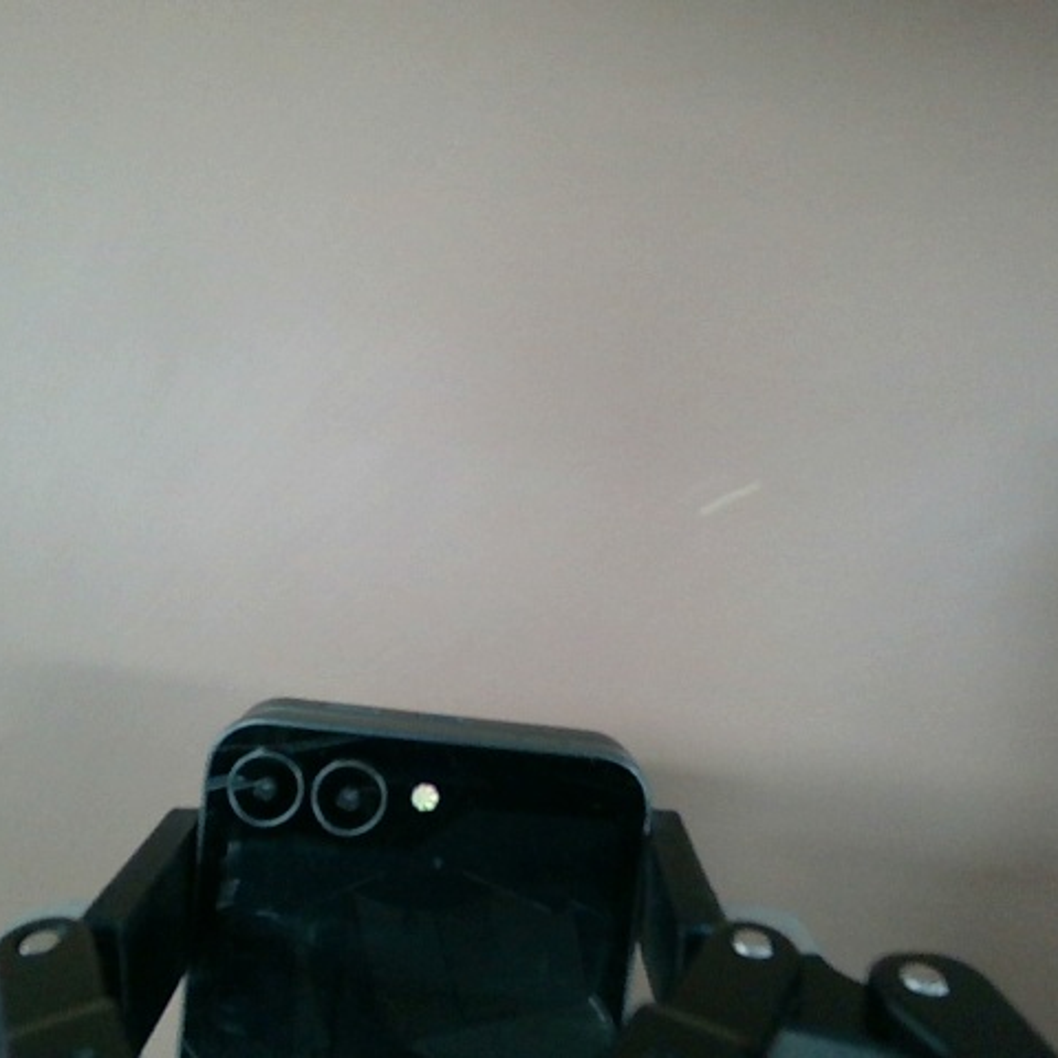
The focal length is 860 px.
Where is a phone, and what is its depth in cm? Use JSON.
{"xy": [419, 880], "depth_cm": 13.2}
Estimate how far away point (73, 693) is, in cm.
27.8
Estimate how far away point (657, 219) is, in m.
0.293
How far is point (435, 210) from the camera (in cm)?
29.2
